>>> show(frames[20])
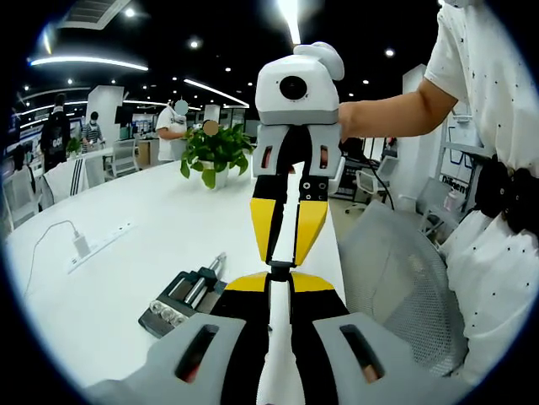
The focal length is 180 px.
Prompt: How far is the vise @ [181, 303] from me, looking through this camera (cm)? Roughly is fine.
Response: 20 cm

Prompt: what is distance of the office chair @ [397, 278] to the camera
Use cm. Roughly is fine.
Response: 24 cm

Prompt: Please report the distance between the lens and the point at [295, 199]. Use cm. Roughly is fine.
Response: 79 cm

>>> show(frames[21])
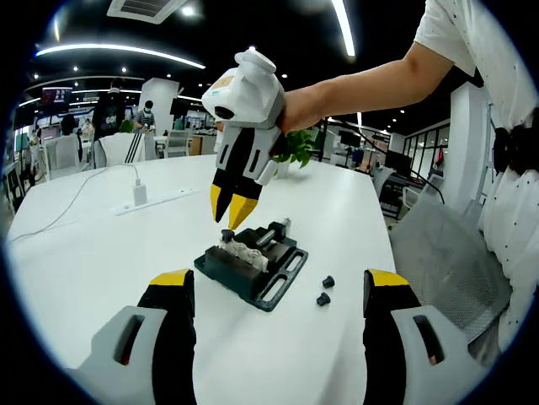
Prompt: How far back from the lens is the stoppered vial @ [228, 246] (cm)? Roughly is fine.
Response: 23 cm

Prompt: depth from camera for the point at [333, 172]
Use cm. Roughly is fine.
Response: 135 cm

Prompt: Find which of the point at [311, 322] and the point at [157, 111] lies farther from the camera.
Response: The point at [157, 111]

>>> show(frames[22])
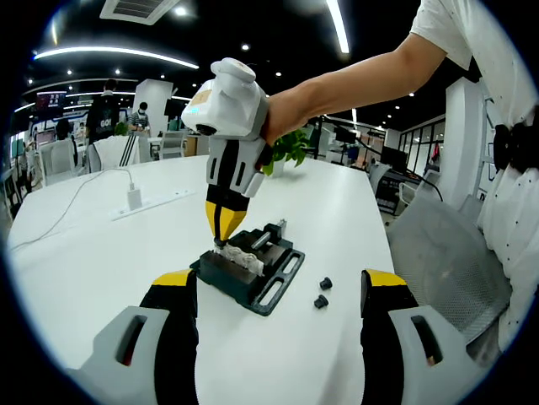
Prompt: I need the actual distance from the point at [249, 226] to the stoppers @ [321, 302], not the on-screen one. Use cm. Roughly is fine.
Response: 24 cm

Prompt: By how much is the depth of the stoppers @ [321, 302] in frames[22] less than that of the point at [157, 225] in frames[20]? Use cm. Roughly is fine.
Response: 24 cm

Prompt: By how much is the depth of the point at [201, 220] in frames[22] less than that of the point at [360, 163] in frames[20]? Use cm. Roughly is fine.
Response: 238 cm

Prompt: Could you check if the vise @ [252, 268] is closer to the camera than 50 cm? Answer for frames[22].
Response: Yes

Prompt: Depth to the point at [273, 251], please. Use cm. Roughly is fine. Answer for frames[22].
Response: 28 cm

